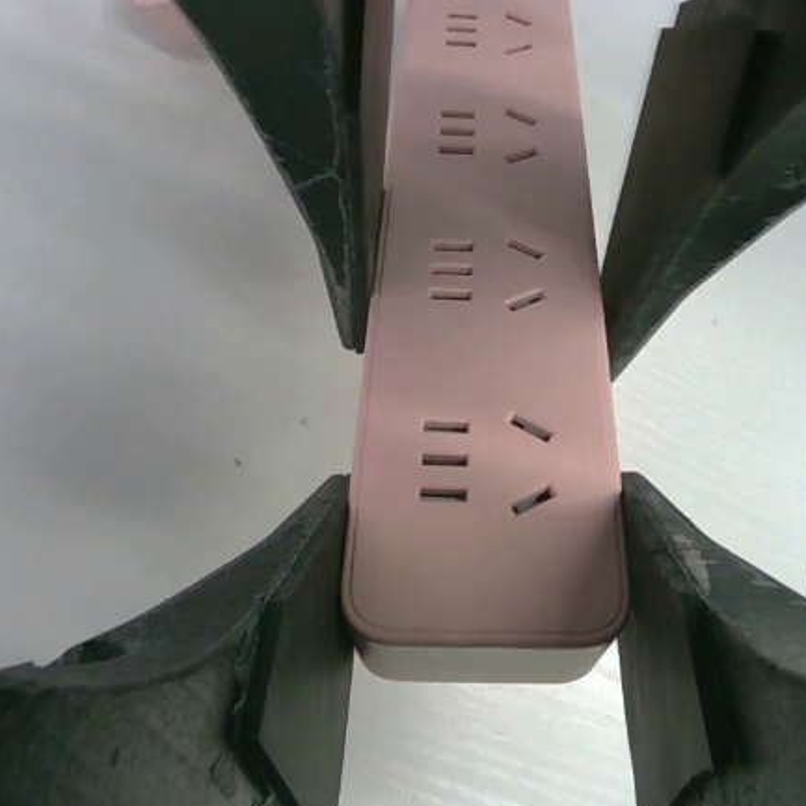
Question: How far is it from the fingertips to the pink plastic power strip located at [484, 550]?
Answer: 2.9 centimetres

